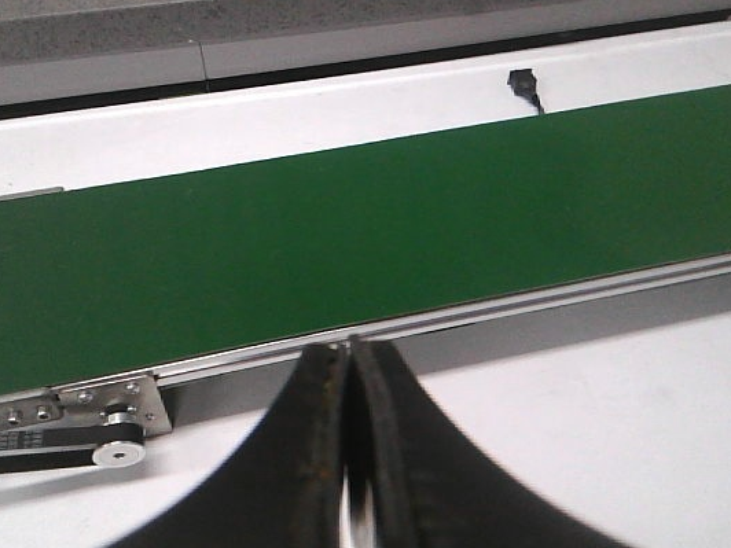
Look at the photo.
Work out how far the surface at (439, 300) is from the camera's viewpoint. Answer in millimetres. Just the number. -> 392
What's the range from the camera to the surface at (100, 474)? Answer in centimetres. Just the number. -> 39.8
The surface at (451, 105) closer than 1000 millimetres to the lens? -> Yes.
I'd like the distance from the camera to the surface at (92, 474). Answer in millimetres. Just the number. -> 397
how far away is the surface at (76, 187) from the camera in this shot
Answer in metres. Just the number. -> 0.542
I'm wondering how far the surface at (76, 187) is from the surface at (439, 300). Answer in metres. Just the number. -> 0.328
